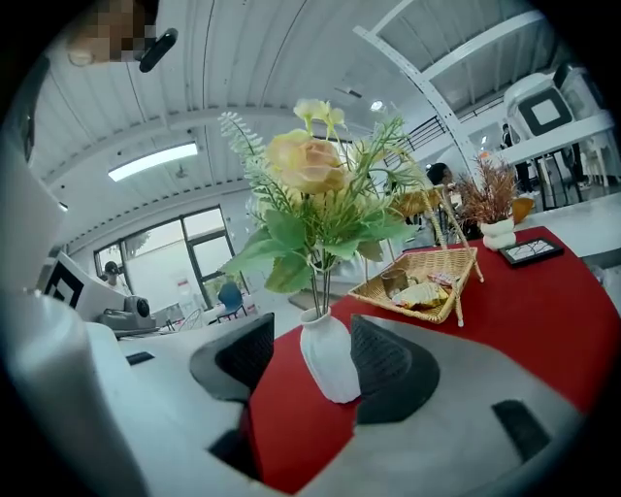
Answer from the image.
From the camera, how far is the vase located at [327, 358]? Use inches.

5.0in

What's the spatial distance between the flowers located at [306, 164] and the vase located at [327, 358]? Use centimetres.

17.1cm

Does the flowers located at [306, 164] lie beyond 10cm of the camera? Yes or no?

no

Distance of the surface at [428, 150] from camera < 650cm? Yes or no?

yes

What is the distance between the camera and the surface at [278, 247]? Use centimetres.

10.4cm

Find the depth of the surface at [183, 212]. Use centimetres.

253.4cm

